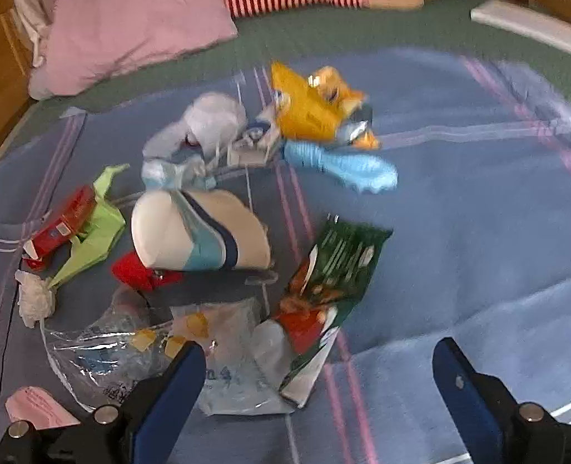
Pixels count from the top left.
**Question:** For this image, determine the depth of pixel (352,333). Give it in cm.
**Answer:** About 21.9 cm.

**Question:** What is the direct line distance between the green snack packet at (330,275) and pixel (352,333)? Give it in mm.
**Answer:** About 42 mm.

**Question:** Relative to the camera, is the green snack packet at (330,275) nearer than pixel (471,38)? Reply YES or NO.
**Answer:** YES.

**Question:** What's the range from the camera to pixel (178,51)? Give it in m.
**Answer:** About 0.667 m.

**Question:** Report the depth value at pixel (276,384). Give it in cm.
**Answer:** About 18.3 cm.

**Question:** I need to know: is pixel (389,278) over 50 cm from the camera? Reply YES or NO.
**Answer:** NO.

